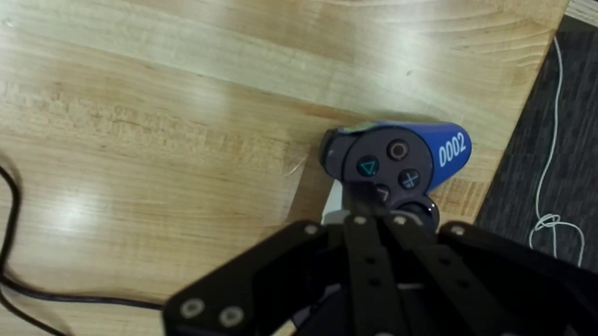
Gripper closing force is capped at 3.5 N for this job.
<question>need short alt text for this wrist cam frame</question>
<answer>A black robot gripper reaches over a dark blue game controller marked 0002 on a wooden table.</answer>
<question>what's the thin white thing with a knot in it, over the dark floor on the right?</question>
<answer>It's a white cord or cable hanging down past the table edge.</answer>
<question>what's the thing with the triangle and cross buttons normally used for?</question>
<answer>playing video games</answer>
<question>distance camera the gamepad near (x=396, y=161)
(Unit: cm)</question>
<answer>about 17.5 centimetres</answer>
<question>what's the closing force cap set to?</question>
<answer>The closing force is capped at 3.5 N.</answer>
